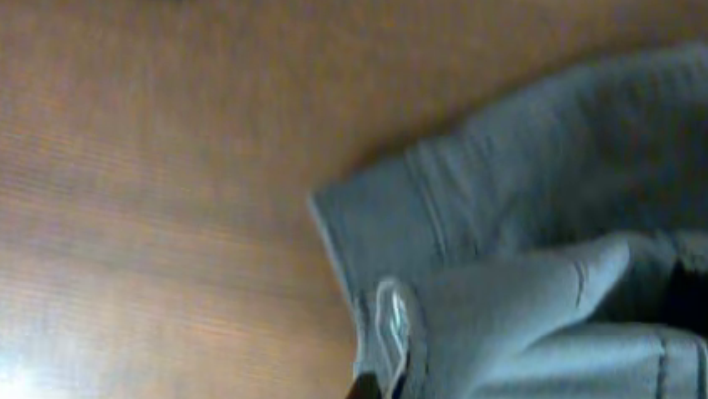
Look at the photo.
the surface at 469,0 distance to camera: 0.212 metres
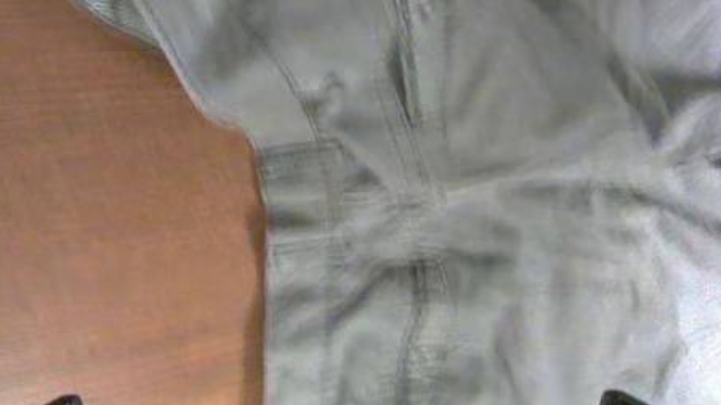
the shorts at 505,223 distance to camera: 0.354 metres
